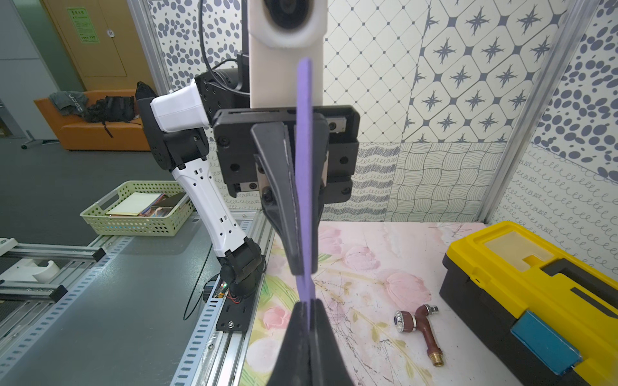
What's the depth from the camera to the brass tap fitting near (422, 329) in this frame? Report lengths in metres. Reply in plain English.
Relative to the camera, the brass tap fitting near (422, 329) sits at a depth of 0.459 m.

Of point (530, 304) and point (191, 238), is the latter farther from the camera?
Yes.

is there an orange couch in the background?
yes, there's an orange couch at the back left.

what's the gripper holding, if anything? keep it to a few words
a thin purple strip

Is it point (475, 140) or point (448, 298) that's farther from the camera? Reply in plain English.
Of the two, point (475, 140) and point (448, 298), the farther is point (475, 140).

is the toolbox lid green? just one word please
no

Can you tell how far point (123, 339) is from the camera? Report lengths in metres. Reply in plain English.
Along the camera's viewing axis, point (123, 339) is 0.469 m out.

